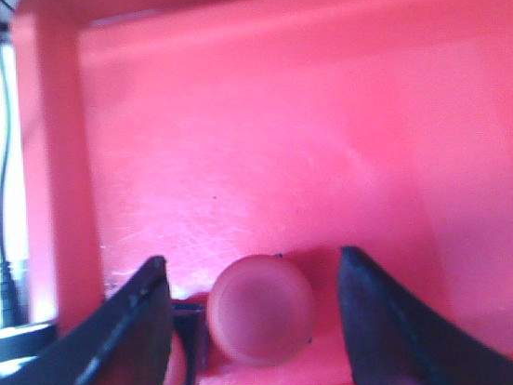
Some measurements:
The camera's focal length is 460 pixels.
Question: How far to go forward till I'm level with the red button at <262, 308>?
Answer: 3 cm

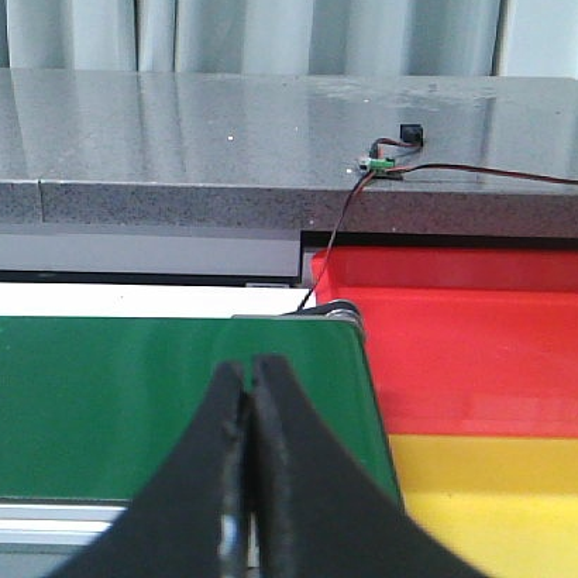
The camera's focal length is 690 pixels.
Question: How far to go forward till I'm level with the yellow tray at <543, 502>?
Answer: 20 cm

